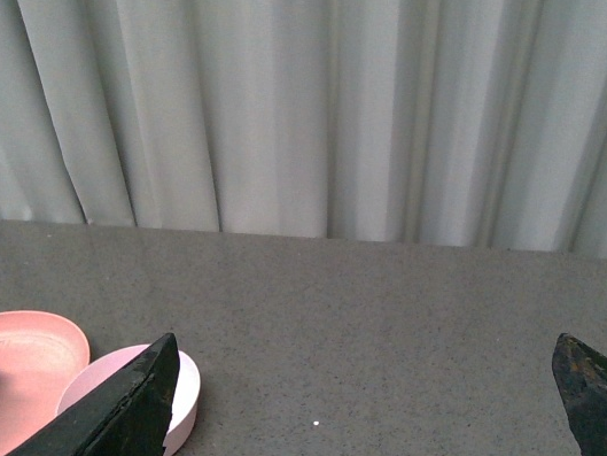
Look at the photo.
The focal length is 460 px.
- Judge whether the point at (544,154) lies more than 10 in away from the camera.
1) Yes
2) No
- 1
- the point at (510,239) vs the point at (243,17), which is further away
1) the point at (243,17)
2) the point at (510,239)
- 2
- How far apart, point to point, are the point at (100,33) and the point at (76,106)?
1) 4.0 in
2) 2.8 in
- 1
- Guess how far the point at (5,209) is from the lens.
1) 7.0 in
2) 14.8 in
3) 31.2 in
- 3
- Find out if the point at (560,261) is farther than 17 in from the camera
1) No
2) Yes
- 2
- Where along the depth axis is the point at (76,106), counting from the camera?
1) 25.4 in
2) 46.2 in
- 1
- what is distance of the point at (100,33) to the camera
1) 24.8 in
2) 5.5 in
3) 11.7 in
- 1
